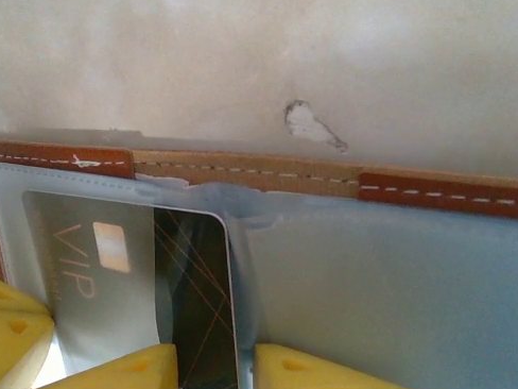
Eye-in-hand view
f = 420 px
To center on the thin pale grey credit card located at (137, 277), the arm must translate left.
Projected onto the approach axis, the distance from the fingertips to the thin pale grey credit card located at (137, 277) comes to 0.009 m.
